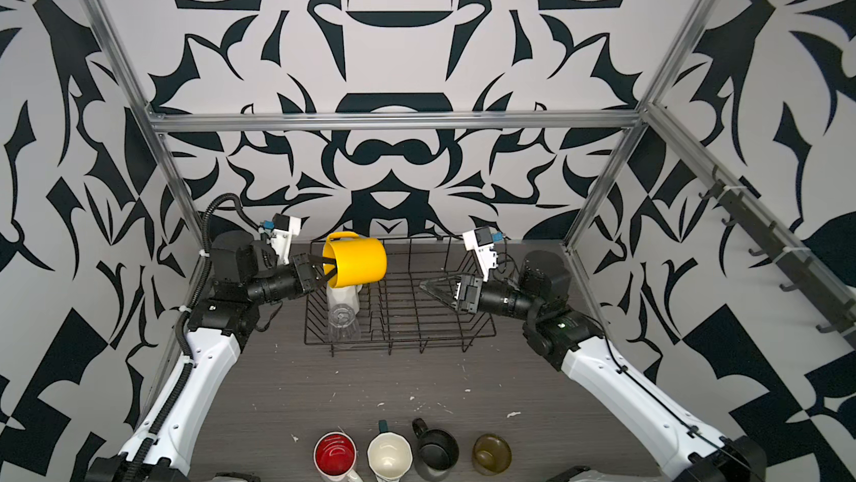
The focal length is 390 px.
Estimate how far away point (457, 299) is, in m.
0.618
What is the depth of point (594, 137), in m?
1.013
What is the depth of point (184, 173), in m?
1.090
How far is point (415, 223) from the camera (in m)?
1.237
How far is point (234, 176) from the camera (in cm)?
108.4
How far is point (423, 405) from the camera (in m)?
0.900
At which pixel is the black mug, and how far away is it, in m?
(438, 449), 0.830 m
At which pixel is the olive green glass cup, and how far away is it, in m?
(491, 452), 0.822 m
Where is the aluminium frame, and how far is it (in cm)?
(644, 115), 91.8 cm
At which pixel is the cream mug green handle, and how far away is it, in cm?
(390, 456), 81.0 cm
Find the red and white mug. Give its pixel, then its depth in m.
(334, 452), 0.815 m
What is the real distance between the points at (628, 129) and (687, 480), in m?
0.877
